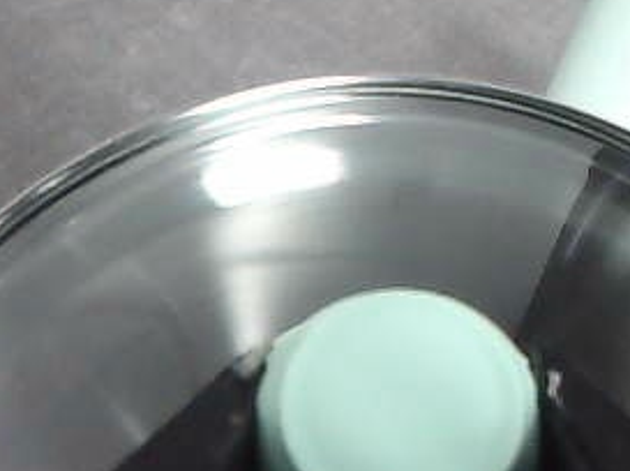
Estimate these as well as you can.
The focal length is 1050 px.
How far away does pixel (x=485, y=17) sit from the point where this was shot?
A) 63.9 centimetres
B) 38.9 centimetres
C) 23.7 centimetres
B)
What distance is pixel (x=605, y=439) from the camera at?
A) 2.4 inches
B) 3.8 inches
B)
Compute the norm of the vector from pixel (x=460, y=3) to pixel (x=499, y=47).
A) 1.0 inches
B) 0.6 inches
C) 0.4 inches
A)
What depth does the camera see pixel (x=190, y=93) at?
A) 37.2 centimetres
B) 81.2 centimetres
A)
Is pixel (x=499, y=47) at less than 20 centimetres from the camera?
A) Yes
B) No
B)
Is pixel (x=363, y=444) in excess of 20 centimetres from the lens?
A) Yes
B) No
B)
